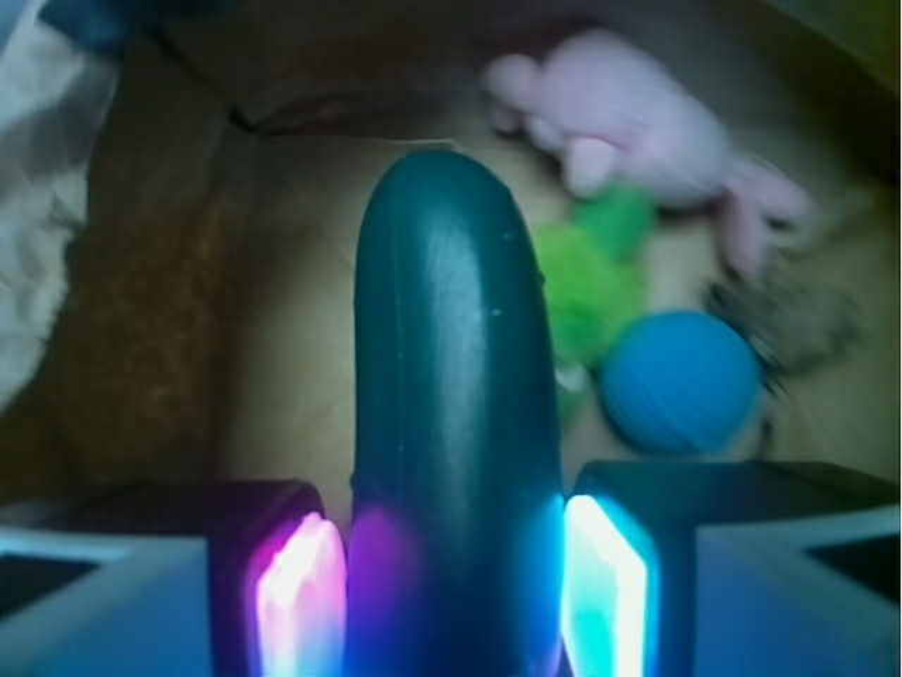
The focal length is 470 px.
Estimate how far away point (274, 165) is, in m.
0.175
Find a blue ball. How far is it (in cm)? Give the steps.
Pixel: (681, 377)
Endpoints: (601, 382), (761, 382)
Span in pixels = 761 − 601 = 160 px
Actual span ≈ 4.3 cm
Depth = focal length × actual span ÷ span in pixels = 470 × 4.3 ÷ 160 = 12.6 cm
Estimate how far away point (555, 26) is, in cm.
13.0
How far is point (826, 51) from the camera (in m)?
0.111
